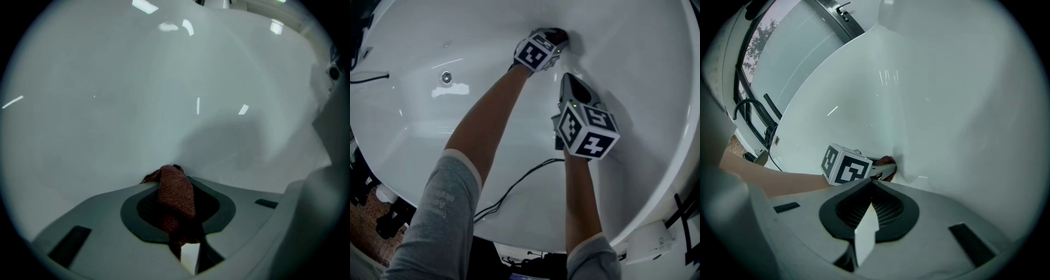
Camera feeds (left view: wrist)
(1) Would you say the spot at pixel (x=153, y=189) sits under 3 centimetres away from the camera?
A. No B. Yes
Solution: A.
